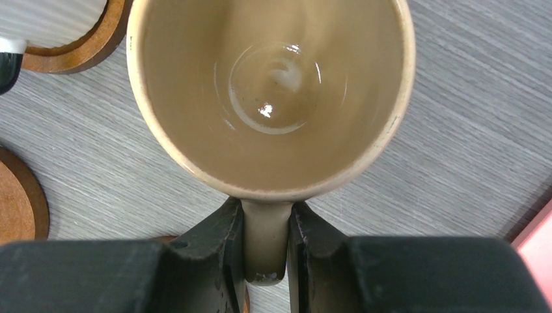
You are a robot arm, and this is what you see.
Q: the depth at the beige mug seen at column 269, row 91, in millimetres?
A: It's roughly 152 mm from the lens.
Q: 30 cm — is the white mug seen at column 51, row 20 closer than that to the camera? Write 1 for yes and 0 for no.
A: 1
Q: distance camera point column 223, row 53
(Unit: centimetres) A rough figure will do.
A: 14 cm or so.
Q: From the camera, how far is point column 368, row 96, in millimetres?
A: That's 111 mm.
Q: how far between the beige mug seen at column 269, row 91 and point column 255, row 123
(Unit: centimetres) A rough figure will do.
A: ~2 cm
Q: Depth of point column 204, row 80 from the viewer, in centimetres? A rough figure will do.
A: I'd say 13 cm.
